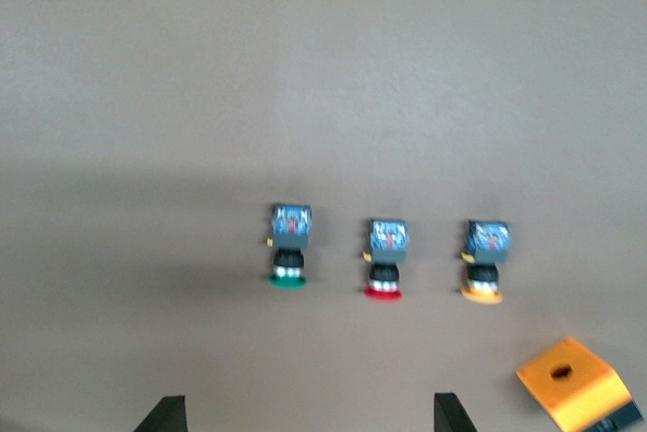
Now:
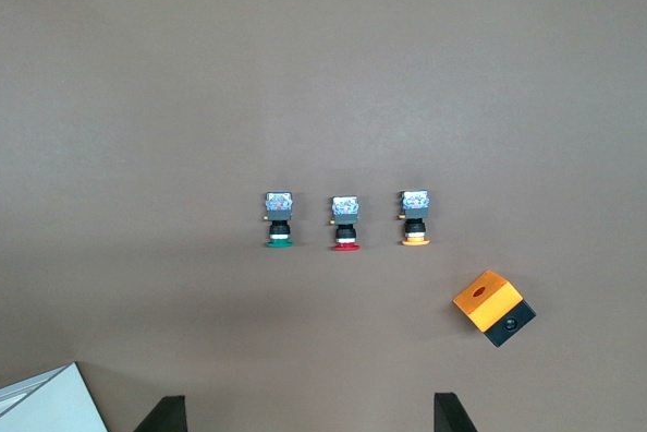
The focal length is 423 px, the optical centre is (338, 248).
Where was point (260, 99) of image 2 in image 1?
[278, 62]
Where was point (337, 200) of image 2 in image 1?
[378, 225]
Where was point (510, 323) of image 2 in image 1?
[607, 427]
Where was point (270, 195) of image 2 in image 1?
[280, 211]
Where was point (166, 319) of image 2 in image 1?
[113, 366]
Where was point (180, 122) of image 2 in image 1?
[151, 84]
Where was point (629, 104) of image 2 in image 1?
out of view
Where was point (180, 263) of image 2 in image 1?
[138, 292]
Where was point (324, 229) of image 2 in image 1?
[352, 262]
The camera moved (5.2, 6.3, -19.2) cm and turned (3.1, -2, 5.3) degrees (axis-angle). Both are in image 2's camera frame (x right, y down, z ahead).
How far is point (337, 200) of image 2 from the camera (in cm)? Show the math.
Match in image 1: (378, 225)
Lens distortion: small
Corrected for the turn = (378, 225) rotated by (-3.1, 2, -5.3) degrees = (392, 244)
Disparity in x = 392 - 337 = 55 px
Pixels from centre = 392 - 338 = 54 px
Depth = (focal length * move right - pixels from centre * move ahead) / disparity = (423 * 5.2 - 54 * (-19.2)) / 55 = (2199.6 - (-1036.8)) / 55 = 3236.4 / 55 = 58.8 cm
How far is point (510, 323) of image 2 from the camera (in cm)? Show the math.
Match in image 1: (607, 427)
Lens distortion: small
Corrected for the turn = (607, 427) rotated by (-3.1, 2, -5.3) degrees = (652, 432)
Disparity in x = 652 - 510 = 142 px
Pixels from centre = 652 - 338 = 314 px
Depth = (focal length * move right - pixels from centre * move ahead) / disparity = (423 * 5.2 - 314 * (-19.2)) / 142 = (2199.6 - (-6028.8)) / 142 = 8228.4 / 142 = 57.9 cm
